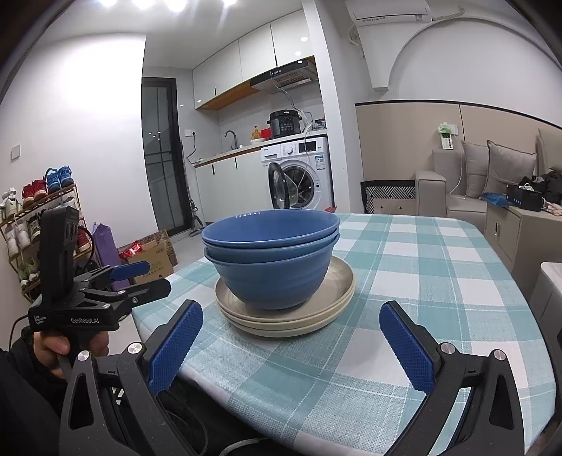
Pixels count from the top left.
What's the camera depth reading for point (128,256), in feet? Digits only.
3.6
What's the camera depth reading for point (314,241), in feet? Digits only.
0.7
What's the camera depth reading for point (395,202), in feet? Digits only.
6.1
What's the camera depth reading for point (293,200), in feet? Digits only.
5.4
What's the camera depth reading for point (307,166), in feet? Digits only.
5.3
